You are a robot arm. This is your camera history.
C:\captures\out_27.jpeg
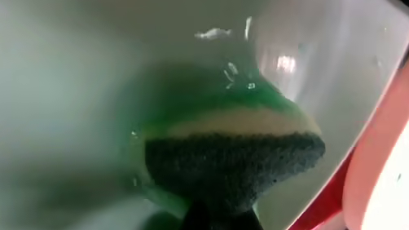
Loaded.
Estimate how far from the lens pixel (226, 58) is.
The camera is 7.2cm from pixel (226, 58).

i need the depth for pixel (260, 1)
It's roughly 6.8cm from the lens.

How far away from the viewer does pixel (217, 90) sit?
7.6cm from the camera.

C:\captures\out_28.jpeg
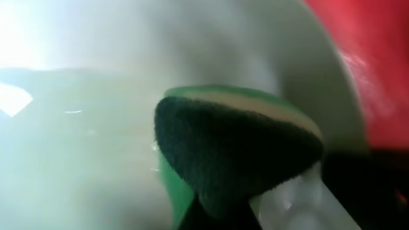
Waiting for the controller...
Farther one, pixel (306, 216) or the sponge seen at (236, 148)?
It would be pixel (306, 216).

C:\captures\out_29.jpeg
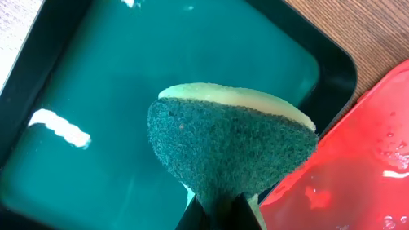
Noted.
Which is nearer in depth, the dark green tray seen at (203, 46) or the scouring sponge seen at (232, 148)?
That's the scouring sponge.

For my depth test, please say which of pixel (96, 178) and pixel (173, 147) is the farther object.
I'd go with pixel (96, 178).

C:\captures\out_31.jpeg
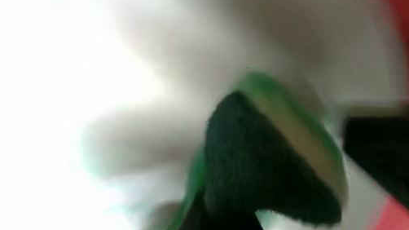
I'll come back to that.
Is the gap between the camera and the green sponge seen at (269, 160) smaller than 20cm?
yep

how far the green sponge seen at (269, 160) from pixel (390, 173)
~4.9cm

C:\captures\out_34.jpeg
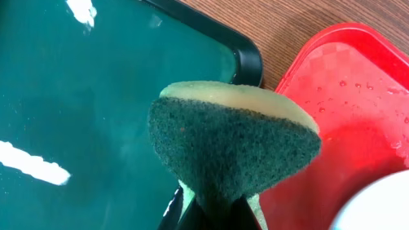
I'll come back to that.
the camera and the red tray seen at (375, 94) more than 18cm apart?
yep

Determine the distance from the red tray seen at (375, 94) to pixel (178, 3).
They're about 19.4cm apart.

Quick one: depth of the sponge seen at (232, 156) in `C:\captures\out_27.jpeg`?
Roughly 7.8cm.

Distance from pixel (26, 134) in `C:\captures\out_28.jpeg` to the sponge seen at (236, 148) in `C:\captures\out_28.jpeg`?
Estimated: 6.4cm.

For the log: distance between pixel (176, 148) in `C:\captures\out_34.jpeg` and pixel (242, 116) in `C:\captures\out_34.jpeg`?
They're about 2.3cm apart.

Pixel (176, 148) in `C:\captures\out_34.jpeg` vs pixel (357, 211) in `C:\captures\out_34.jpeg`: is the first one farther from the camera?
nope

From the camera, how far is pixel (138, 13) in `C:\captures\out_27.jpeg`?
About 5.4cm from the camera.

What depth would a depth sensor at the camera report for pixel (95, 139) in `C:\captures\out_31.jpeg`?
8.4cm.

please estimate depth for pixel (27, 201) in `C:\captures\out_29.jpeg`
I'd estimate 24.0cm.

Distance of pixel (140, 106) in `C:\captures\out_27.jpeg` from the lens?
Looks like 6.5cm.

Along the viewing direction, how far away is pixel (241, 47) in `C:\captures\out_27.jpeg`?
7.3cm or so.

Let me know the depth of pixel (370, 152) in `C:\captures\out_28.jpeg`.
Roughly 9.4cm from the viewpoint.

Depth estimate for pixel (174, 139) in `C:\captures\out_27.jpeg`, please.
7.3cm or so.

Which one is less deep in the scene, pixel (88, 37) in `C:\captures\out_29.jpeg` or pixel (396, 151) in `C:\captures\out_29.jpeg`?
Pixel (88, 37) in `C:\captures\out_29.jpeg`, by the look of it.

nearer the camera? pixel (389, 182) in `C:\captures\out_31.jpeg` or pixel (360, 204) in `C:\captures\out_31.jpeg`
Pixel (389, 182) in `C:\captures\out_31.jpeg`, I think.

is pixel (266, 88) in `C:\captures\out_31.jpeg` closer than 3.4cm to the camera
nope

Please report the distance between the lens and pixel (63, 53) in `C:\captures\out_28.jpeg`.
Around 8.2cm.

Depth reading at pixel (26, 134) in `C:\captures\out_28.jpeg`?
I'd say 8.3cm.

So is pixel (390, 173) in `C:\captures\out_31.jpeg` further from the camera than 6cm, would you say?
yep

